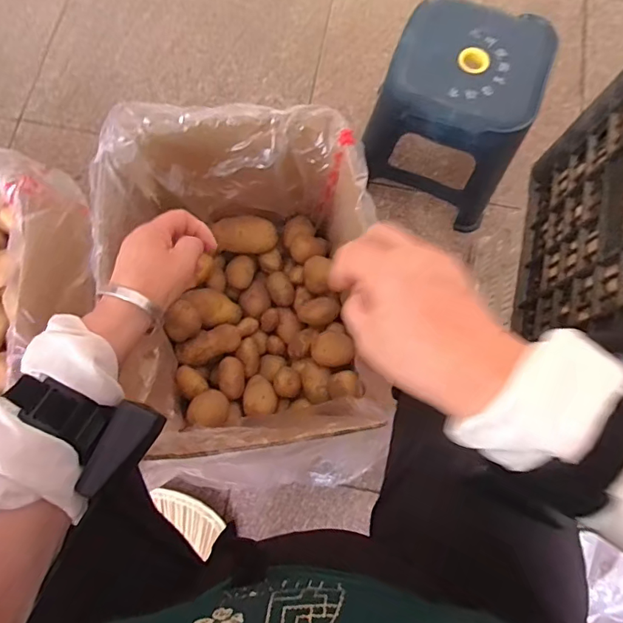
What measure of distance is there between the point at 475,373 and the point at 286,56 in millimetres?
969

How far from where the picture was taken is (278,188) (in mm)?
710

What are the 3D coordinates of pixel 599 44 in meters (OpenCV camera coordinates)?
(0.648, -0.602, 1.019)

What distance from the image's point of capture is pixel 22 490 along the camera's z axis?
11.57 inches

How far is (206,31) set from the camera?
3.294 feet

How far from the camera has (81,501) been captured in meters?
0.328

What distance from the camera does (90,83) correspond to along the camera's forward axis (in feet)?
3.163

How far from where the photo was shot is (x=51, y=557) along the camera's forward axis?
316 millimetres

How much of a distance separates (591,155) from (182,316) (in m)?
0.575

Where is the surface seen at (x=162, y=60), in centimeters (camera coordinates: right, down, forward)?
(-32.5, -54.7, 98.6)

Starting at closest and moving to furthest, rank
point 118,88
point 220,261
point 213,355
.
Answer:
point 213,355 < point 220,261 < point 118,88

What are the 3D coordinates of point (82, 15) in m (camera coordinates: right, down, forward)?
(-0.504, -0.652, 0.998)

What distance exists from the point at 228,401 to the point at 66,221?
374mm

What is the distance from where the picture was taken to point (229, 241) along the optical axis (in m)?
0.735

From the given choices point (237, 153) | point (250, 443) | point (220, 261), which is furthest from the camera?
point (220, 261)

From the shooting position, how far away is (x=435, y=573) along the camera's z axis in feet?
1.313

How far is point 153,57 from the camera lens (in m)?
0.988

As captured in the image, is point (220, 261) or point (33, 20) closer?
point (220, 261)

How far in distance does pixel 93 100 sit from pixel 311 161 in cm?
61.8

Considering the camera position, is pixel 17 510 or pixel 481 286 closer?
pixel 17 510

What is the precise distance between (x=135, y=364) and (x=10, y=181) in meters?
0.363

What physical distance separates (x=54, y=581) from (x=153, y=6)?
112.1 cm
